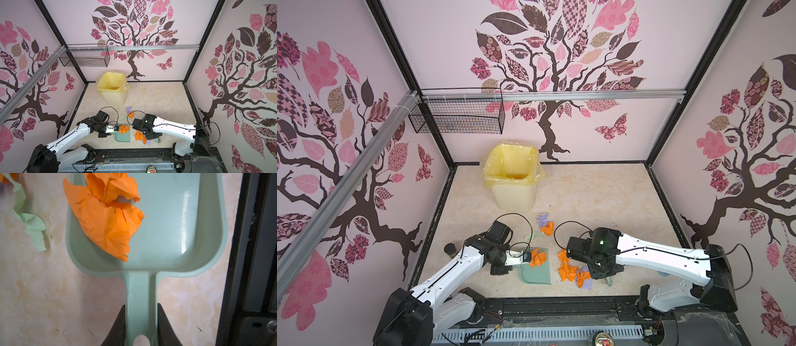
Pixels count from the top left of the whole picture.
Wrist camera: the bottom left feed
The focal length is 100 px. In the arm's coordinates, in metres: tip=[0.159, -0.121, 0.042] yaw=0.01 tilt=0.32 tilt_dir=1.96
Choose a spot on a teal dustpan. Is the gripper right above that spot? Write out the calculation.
Teal dustpan: pixel (164, 233)
Spot straight below the gripper: (138, 311)
Error right in the image ≈ 0.028 m
Error up in the image ≈ 0.072 m
Image right, in the arm's axes = (cos(yaw), sin(yaw)) = (cos(0.01), sin(0.01)) = (1.000, 0.010)
Image up, in the arm's axes = (-sin(yaw), cos(yaw)) = (-0.010, 1.000)
Move = error right × image right + error up × image up = 0.028 × (1.000, 0.010) + 0.072 × (-0.010, 1.000) = (0.027, 0.072) m
New position = tip + move = (0.159, -0.121) + (0.027, 0.072) = (0.186, -0.049) m
Distance to move = √(0.027² + 0.072²) = 0.077 m
Lined up (within 0.02 m)? 0.077 ≥ 0.02, so no
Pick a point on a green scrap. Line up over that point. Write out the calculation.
Green scrap: pixel (31, 225)
Spot straight below the gripper: (138, 311)
Error right in the image ≈ -0.149 m
Error up in the image ≈ 0.083 m
Image right, in the arm's axes = (cos(yaw), sin(yaw)) = (cos(0.01), sin(0.01)) = (1.000, 0.010)
Image up, in the arm's axes = (-sin(yaw), cos(yaw)) = (-0.010, 1.000)
Move = error right × image right + error up × image up = -0.149 × (1.000, 0.010) + 0.083 × (-0.010, 1.000) = (-0.150, 0.082) m
New position = tip + move = (0.159, -0.121) + (-0.150, 0.082) = (0.009, -0.039) m
Distance to move = √((-0.150)² + 0.082²) = 0.171 m
Lined up already (within 0.02 m)? 0.171 ≥ 0.02, so no
